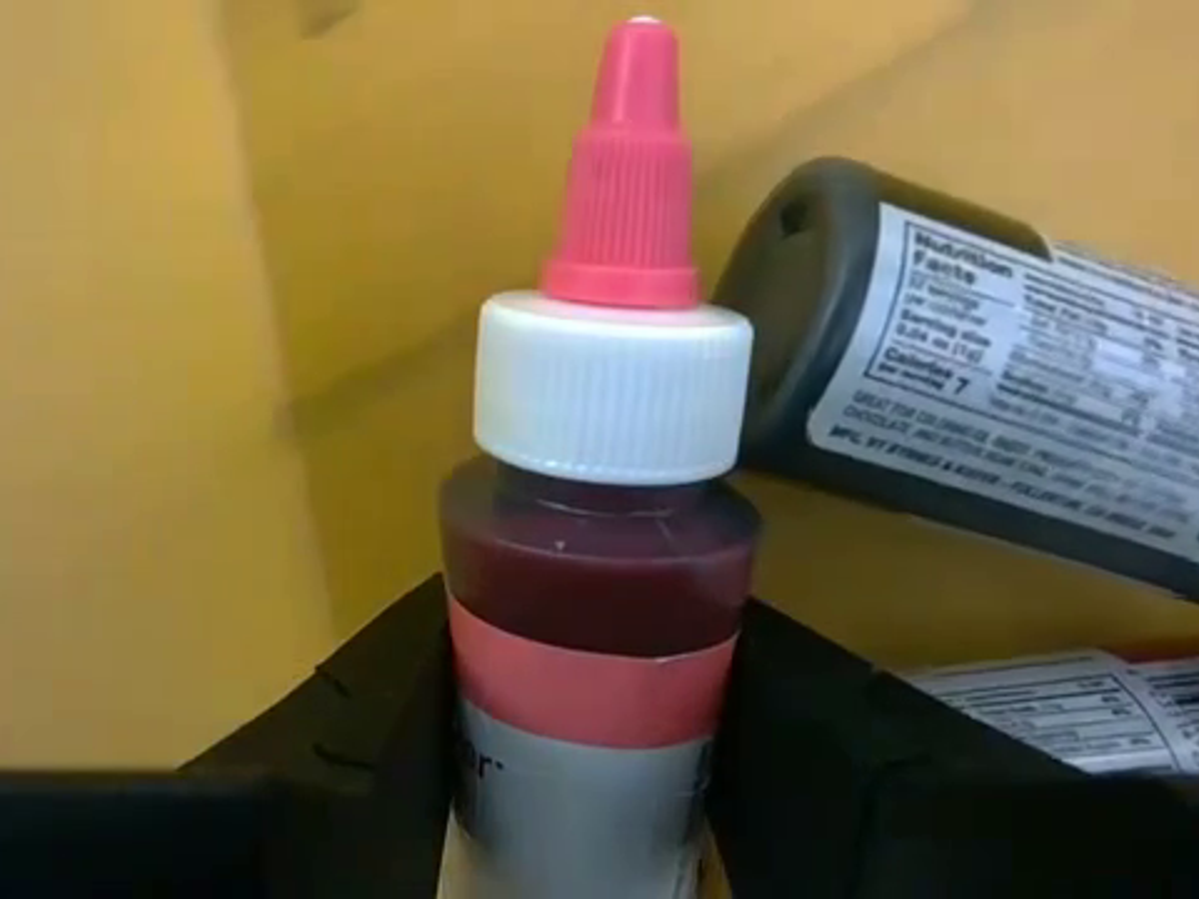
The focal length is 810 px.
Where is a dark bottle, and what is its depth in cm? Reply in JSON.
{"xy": [1042, 375], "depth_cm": 7.8}
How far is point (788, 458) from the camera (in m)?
0.081
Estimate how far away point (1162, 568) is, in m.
0.087
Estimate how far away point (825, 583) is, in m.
0.121
